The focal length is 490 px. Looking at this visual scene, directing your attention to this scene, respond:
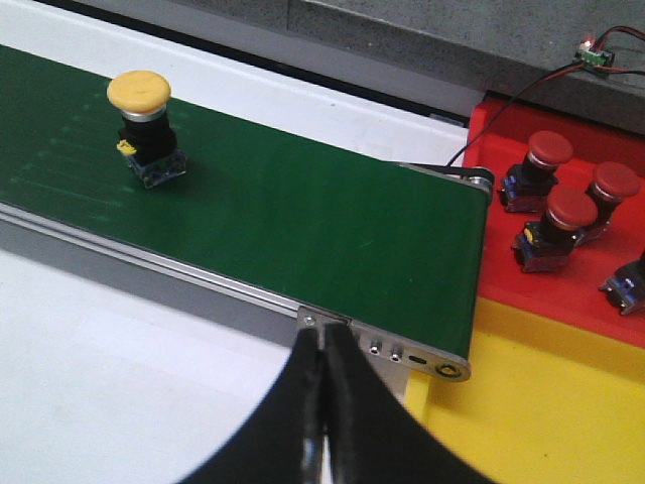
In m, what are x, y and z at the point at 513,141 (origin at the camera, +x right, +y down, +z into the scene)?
(0.211, -0.097, 0.543)

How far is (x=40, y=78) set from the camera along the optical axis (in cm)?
41.8

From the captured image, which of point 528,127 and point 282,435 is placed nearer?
point 282,435

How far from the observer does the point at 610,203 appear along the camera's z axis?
0.416 metres

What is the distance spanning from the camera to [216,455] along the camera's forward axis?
6.7 centimetres

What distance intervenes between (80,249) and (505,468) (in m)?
0.355

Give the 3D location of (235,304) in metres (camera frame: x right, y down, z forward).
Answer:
(-0.066, 0.058, 0.391)

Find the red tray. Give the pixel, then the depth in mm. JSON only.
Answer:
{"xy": [524, 292], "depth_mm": 424}

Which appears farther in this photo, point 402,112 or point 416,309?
point 402,112

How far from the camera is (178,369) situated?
35.4 centimetres

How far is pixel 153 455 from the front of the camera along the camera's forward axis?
31.8 cm

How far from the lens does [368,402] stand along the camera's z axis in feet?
0.262

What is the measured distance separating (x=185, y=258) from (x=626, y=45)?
488 millimetres

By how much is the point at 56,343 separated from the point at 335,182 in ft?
0.762

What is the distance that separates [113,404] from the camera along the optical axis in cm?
33.4

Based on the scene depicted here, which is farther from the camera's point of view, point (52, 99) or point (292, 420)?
point (52, 99)

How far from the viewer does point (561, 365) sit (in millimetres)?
387

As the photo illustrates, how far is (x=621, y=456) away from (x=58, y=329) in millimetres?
409
